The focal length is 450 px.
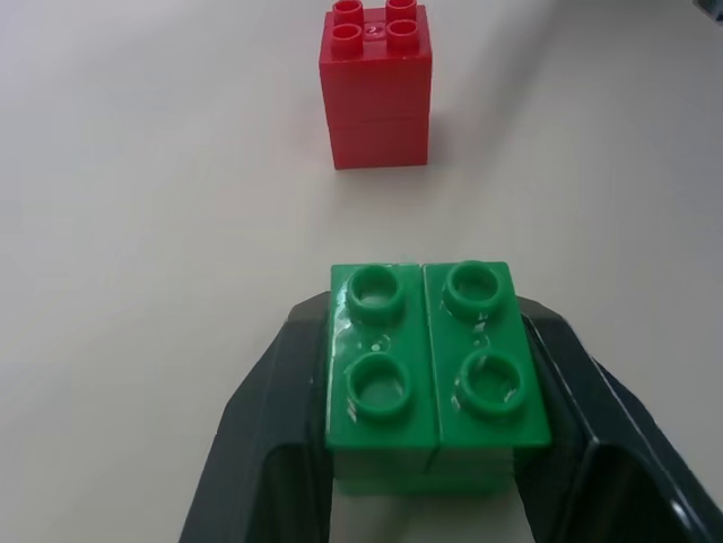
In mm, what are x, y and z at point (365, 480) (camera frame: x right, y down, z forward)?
(1, 36, 77)

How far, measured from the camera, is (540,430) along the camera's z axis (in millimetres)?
63

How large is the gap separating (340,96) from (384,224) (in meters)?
0.040

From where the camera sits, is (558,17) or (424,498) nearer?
(424,498)

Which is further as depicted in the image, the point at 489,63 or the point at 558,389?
the point at 489,63

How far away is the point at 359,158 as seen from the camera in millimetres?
150

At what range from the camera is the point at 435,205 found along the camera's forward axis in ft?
0.456

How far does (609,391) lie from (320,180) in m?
0.113

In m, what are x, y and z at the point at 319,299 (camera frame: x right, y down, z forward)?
(-0.008, 0.005, 0.088)

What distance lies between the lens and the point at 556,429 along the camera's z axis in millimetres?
62

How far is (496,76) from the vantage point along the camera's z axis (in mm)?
178

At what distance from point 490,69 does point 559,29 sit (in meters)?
0.044

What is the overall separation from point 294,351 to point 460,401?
0.027m

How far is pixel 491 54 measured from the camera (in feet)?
0.614

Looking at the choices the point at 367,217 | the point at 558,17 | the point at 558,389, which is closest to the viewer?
the point at 558,389

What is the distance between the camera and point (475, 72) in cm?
18.0

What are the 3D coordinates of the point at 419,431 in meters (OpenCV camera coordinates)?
(0.008, 0.023, 0.064)

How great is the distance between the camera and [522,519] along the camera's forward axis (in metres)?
0.079

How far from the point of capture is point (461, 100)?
17.1 cm

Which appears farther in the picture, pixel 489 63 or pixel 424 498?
pixel 489 63

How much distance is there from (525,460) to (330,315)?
38 mm

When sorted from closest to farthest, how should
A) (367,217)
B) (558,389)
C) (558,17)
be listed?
(558,389) < (367,217) < (558,17)
